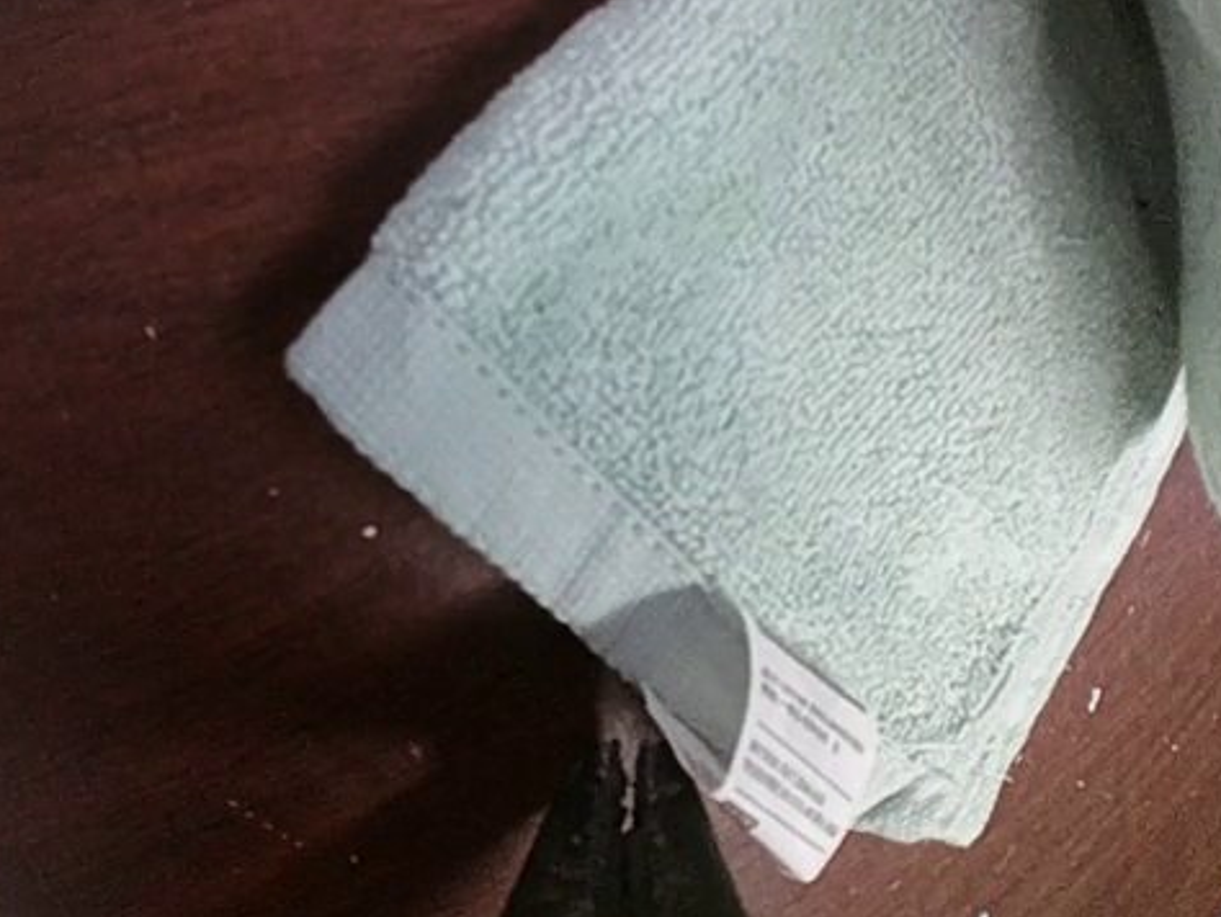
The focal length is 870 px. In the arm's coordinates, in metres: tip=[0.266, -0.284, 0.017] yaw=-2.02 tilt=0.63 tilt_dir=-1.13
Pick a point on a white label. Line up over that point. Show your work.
White label: at (804, 758)
Spot straight below the gripper: (595, 751)
Offset right in the picture ≈ 0.017 m
Offset up in the picture ≈ 0.003 m
Picture right, in the arm's axes = (cos(yaw), sin(yaw)) = (cos(-2.02), sin(-2.02)) = (-0.434, -0.901)
Picture up, in the arm's axes = (-sin(yaw), cos(yaw)) = (0.901, -0.434)
Move = offset right * picture right + offset up * picture up = 0.017 * (-0.434, -0.901) + 0.003 * (0.901, -0.434) = (-0.005, -0.017) m
Target = tip + move = (0.266, -0.284) + (-0.005, -0.017) = (0.261, -0.301) m
Distance to move = sqrt((-0.005)^2 + (-0.017)^2) = 0.018 m
Already lined up (within 0.02 m)? 0.018 < 0.02, so yes
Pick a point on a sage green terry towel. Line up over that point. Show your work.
Sage green terry towel: at (815, 305)
Spot straight below the gripper: (595, 751)
Offset right in the picture ≈ 0.026 m
Offset up in the picture ≈ 0.057 m
Picture right, in the arm's axes = (cos(yaw), sin(yaw)) = (cos(-2.02), sin(-2.02)) = (-0.434, -0.901)
Picture up, in the arm's axes = (-sin(yaw), cos(yaw)) = (0.901, -0.434)
Move = offset right * picture right + offset up * picture up = 0.026 * (-0.434, -0.901) + 0.057 * (0.901, -0.434) = (0.040, -0.048) m
Target = tip + move = (0.266, -0.284) + (0.040, -0.048) = (0.306, -0.332) m
Distance to move = sqrt(0.040^2 + (-0.048)^2) = 0.062 m
Already lined up (within 0.02 m)? 0.062 >= 0.02, so no
